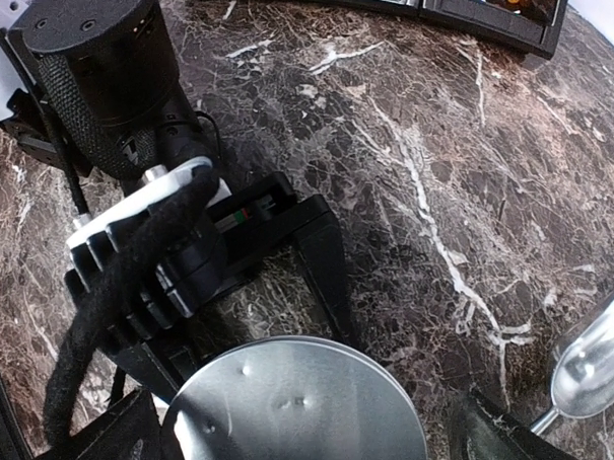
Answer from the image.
Is distance camera to the point at (x=28, y=130) smaller than 0.1 meters? Answer yes or no.
no
Is the point at (x=33, y=325) in excess of 0.48 meters from the lens? Answer yes or no.
no
What's the distance to the point at (x=229, y=397) from the camera position? (in m) Just the number.
0.094
Does the point at (x=360, y=60) lie beyond 0.6 meters of the camera? Answer yes or no.
no
delta depth the point at (x=373, y=278) vs the point at (x=183, y=273)? (in m) Just the number.
0.134
Say how far the point at (x=183, y=273) is from the point at (x=373, y=278). (in m) Just the number.
0.149
